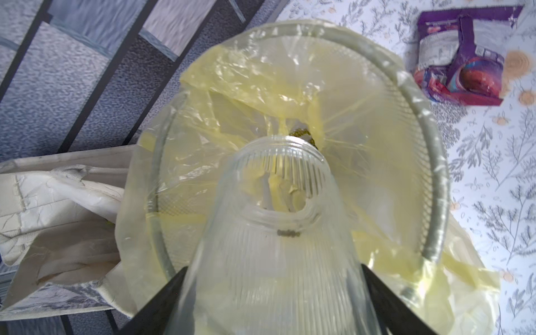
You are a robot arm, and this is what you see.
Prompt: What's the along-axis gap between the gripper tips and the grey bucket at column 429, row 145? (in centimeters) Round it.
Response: Close to 4 centimeters.

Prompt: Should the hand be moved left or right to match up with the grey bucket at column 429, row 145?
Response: The answer is right.

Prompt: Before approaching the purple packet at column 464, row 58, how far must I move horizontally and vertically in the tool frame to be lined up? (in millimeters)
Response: Move 298 millimeters to the right and 97 millimeters up.

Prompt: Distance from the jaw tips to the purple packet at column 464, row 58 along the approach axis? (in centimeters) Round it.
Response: About 27 centimeters along the axis.

